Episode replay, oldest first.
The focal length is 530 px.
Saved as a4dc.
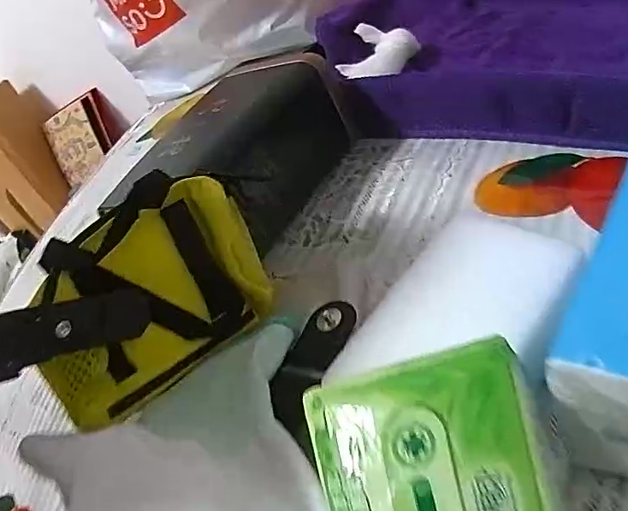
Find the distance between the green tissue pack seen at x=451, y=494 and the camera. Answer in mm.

I'd say 94 millimeters.

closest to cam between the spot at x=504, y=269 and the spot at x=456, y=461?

The spot at x=456, y=461 sits closer.

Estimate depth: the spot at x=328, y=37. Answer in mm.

I'd say 371 millimeters.

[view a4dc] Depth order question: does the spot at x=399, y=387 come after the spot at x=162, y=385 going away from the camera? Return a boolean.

false

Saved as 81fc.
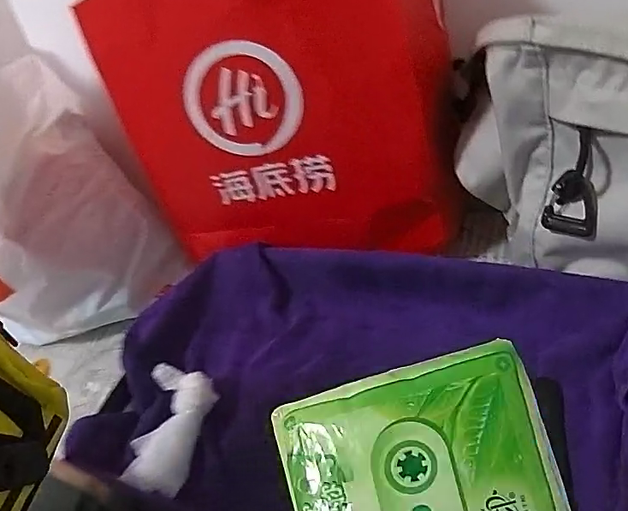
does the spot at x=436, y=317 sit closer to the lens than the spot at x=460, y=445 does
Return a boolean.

false

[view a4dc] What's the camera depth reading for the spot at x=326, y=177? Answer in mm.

The spot at x=326, y=177 sits about 291 millimeters away.

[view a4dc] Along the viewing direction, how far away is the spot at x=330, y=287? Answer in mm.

Somewhere near 229 millimeters.

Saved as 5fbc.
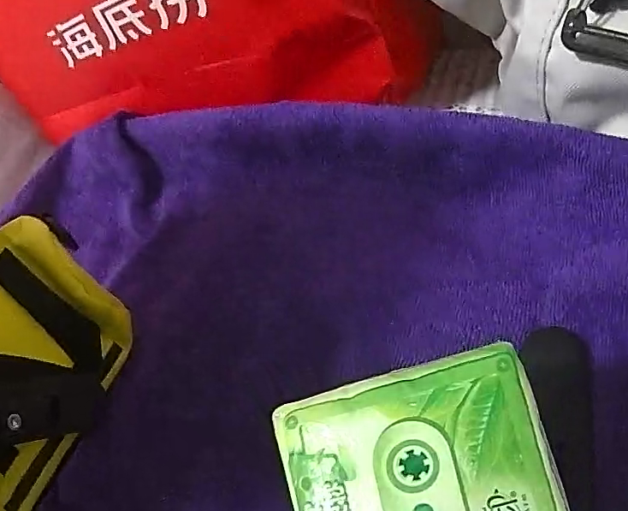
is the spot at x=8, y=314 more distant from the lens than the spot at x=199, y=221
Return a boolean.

false

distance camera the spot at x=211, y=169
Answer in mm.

Approximately 243 millimeters.

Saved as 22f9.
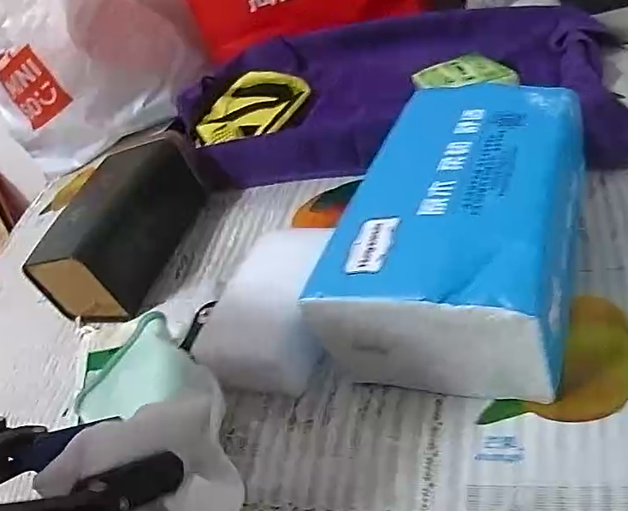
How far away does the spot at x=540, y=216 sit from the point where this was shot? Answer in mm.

Looks like 175 millimeters.

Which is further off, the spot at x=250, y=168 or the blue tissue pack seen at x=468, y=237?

I'd go with the spot at x=250, y=168.

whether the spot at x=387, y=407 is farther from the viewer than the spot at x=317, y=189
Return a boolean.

false

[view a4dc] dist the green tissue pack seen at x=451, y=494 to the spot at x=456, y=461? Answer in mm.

Roughly 7 millimeters.

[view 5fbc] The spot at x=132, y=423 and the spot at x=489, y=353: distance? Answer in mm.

That's roughly 140 millimeters.

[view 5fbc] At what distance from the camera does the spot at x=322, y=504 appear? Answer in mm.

The depth is 94 millimeters.

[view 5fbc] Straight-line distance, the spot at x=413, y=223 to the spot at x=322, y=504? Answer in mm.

They're about 121 millimeters apart.

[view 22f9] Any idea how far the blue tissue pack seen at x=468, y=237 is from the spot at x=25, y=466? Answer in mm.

Roughly 206 millimeters.

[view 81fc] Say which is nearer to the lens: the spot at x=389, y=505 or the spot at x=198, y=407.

That's the spot at x=389, y=505.

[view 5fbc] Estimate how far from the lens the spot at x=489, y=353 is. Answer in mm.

Depth: 98 millimeters.

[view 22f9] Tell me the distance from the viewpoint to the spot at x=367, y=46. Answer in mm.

It's roughly 484 millimeters from the lens.

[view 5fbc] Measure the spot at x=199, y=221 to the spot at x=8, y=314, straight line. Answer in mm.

Estimated: 97 millimeters.

